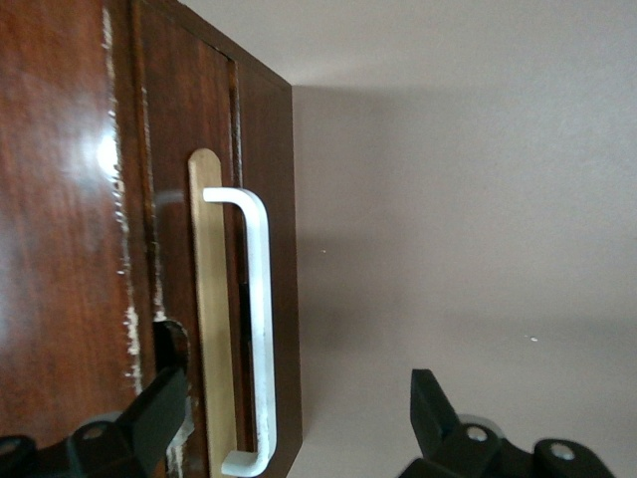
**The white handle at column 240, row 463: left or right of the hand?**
left

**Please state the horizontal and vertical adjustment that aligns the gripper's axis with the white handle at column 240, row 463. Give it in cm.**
3.6 to the left, 6.8 down

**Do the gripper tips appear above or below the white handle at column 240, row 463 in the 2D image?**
above

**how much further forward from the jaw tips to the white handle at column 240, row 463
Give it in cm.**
4.9

